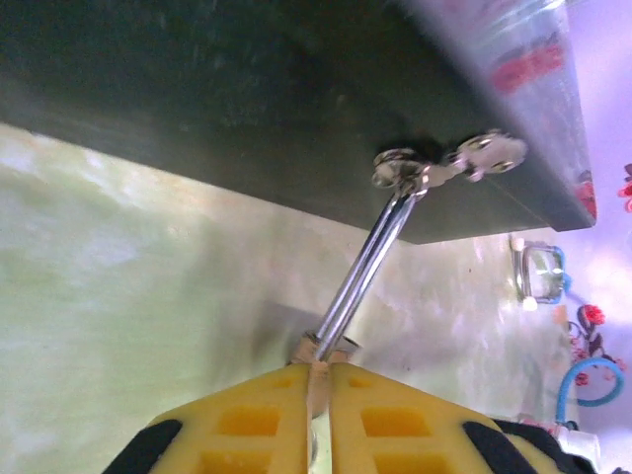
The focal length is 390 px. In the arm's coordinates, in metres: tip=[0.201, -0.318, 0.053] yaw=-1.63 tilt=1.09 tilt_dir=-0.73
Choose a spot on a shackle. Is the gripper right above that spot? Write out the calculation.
Shackle: pixel (365, 267)
Going straight down, the gripper lands at: (223, 352)
Offset right in the image ≈ 0.006 m
Offset up in the image ≈ 0.022 m
Image right, in the arm's axes = (cos(yaw), sin(yaw)) = (cos(-1.63), sin(-1.63)) = (-0.059, -0.998)
Image up, in the arm's axes = (-sin(yaw), cos(yaw)) = (0.998, -0.059)
Move = offset right * image right + offset up * image up = 0.006 * (-0.059, -0.998) + 0.022 * (0.998, -0.059) = (0.022, -0.007) m
New position = tip + move = (0.201, -0.318) + (0.022, -0.007) = (0.223, -0.325) m
Distance to move = sqrt(0.022^2 + (-0.007)^2) = 0.023 m
Lined up (within 0.02 m)? 0.023 >= 0.02, so no
